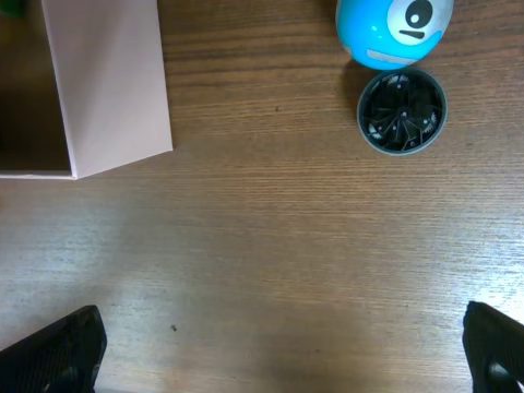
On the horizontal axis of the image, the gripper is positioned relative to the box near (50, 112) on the right.
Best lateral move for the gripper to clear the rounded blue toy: left.
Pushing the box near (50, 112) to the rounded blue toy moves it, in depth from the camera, closer
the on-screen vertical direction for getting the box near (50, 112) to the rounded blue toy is up
